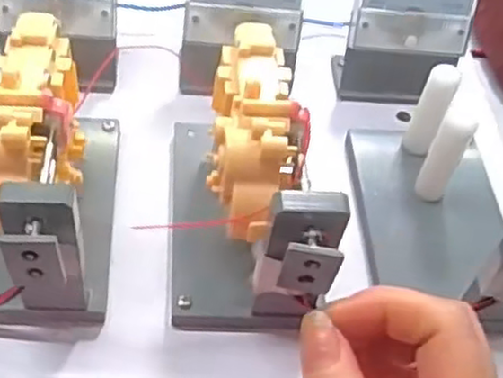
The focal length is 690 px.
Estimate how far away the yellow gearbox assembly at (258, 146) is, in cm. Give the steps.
Edge pixels: (266, 23), (252, 243)
Physical size ≈ 9.3 cm
Size in the image = √((266 - 252)² + (243 - 23)²) = 220 px
Distance = focal length · physical size / size in the image = 690 · 9.3 / 220 = 29.2 cm
